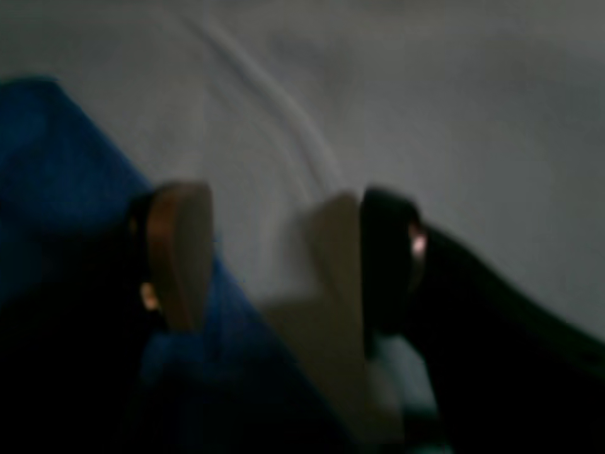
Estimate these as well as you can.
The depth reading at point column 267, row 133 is thirteen centimetres.
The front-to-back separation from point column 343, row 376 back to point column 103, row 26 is three centimetres.
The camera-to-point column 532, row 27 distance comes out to eleven centimetres.
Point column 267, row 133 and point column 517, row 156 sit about eight centimetres from each other.
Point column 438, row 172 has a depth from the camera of eleven centimetres.
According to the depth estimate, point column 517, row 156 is eleven centimetres from the camera.
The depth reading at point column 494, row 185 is eleven centimetres.
